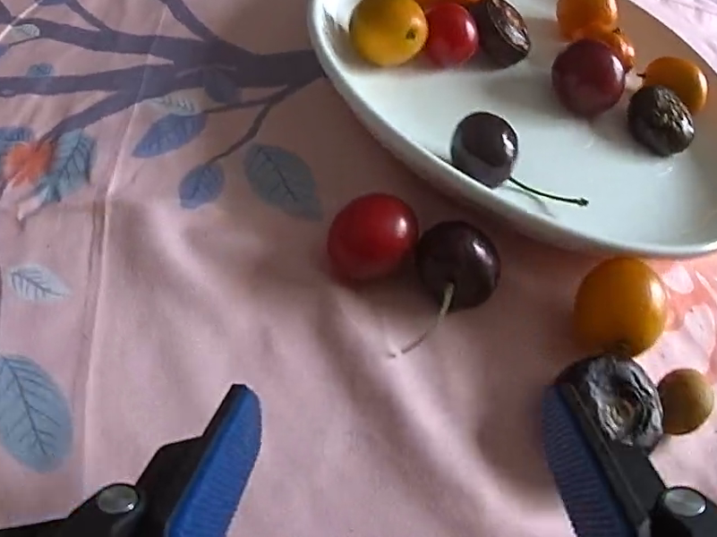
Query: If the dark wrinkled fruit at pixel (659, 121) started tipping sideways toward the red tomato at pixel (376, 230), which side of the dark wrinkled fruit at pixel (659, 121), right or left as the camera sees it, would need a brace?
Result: Left.
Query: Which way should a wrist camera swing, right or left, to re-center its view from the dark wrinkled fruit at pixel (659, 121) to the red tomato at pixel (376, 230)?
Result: Left.
